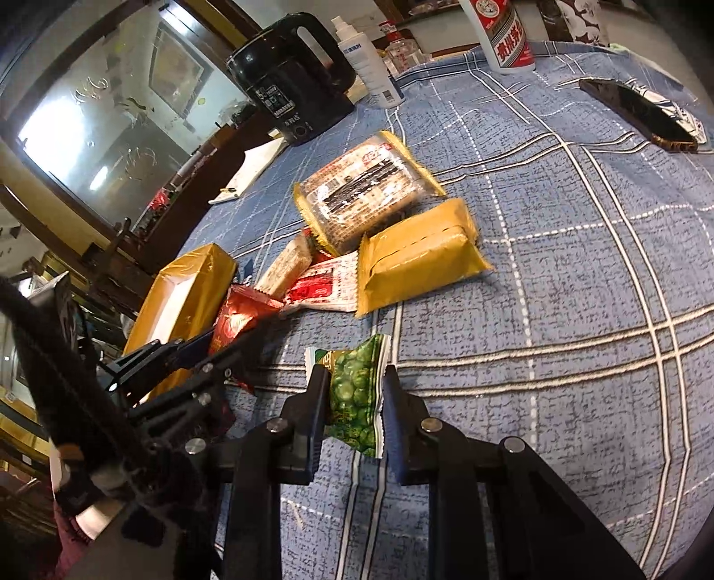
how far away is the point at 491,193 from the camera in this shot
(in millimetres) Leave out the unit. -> 160
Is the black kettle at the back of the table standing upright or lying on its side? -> The black kettle is standing upright.
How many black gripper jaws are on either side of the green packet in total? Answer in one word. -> Two
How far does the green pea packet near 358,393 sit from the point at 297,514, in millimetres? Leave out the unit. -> 86
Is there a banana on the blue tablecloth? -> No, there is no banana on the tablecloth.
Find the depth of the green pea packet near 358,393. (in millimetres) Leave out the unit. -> 113
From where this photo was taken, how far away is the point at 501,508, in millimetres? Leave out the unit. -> 50
